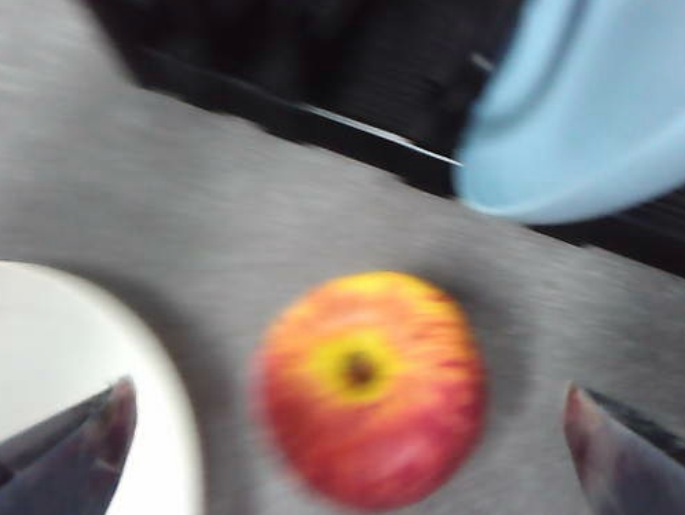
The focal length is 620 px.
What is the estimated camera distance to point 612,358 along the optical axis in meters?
0.223

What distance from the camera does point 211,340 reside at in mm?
245

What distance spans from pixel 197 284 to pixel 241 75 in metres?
0.092

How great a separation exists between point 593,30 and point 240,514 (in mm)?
220

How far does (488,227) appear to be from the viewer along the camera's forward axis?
0.819ft

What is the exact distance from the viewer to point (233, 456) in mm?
227

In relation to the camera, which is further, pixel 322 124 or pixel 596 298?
pixel 322 124

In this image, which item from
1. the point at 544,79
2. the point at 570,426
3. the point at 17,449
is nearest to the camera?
the point at 17,449

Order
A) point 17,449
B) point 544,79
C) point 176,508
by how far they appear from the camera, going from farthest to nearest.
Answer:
point 544,79 → point 176,508 → point 17,449

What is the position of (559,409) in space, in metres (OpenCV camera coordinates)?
(0.077, 0.054, 0.218)

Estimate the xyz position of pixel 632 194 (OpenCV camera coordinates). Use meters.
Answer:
(0.066, -0.014, 0.141)

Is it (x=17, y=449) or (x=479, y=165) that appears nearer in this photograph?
(x=17, y=449)

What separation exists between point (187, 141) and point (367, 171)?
85 millimetres

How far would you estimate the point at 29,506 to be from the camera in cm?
9.3

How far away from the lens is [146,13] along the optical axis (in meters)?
0.271

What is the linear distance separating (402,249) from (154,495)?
0.128m

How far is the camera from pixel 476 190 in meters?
0.206

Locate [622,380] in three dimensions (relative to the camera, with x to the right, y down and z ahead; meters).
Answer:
(0.100, 0.044, 0.219)

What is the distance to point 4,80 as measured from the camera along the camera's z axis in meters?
0.314

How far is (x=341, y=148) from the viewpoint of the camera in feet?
0.881

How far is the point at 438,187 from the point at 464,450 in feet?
0.395

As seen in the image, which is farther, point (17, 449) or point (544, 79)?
point (544, 79)

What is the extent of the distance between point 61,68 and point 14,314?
13.0 centimetres
